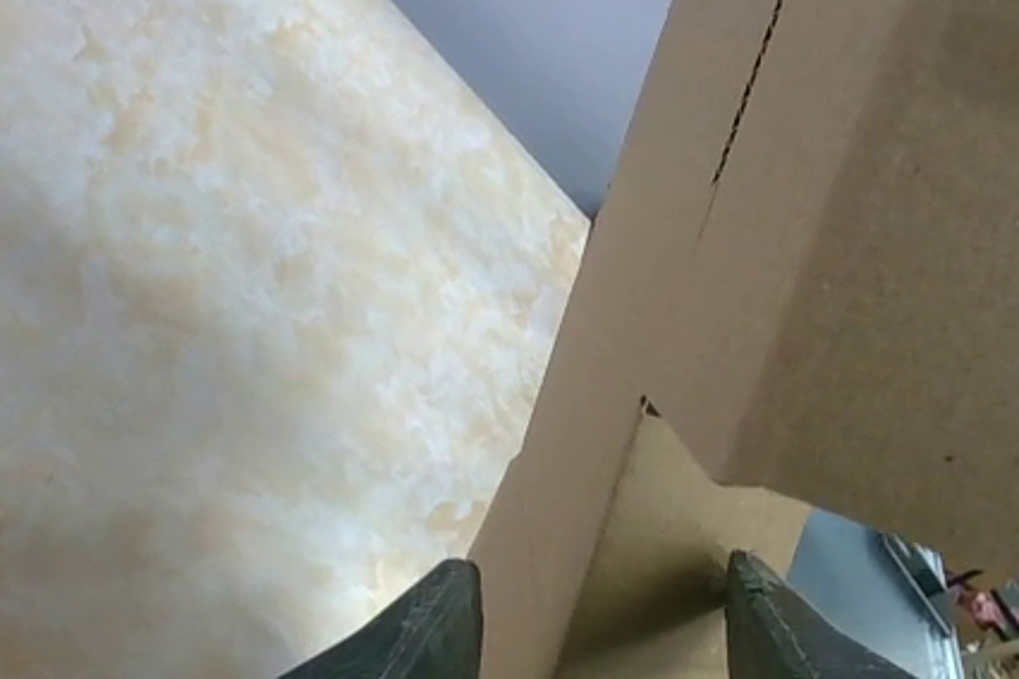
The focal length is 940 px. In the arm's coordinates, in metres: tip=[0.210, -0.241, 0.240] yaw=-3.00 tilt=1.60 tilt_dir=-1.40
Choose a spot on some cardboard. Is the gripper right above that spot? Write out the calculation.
Cardboard: at (967, 252)
Where the gripper would land: (599, 578)
Offset right in the image ≈ -0.027 m (as if seen from straight overhead; perspective puts the point's pixel right of the landing spot)
Offset up in the image ≈ -0.012 m (as if seen from straight overhead; perspective puts the point's pixel above the landing spot)
Image right, in the arm's axes = (cos(yaw), sin(yaw)) = (cos(-3.00), sin(-3.00)) = (-0.990, -0.141)
Image up, in the arm's axes = (-sin(yaw), cos(yaw)) = (0.141, -0.990)
Move = offset right × image right + offset up × image up = -0.027 × (-0.990, -0.141) + (-0.012) × (0.141, -0.990) = (0.025, 0.016) m
New position = tip + move = (0.210, -0.241) + (0.025, 0.016) = (0.235, -0.225) m
Length of the move = √(0.025² + 0.016²) = 0.030 m
Lined up (within 0.02 m)? 0.030 ≥ 0.02, so no
